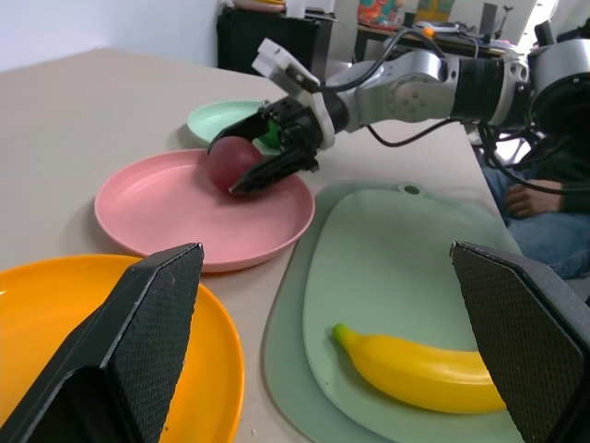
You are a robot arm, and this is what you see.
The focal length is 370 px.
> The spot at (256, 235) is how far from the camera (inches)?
12.7in.
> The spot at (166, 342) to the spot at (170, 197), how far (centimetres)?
29.8cm.
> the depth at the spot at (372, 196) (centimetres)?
40.3cm.
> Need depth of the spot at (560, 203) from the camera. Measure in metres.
0.833m.
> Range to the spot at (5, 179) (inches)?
13.8in.
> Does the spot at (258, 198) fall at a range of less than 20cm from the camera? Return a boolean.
False
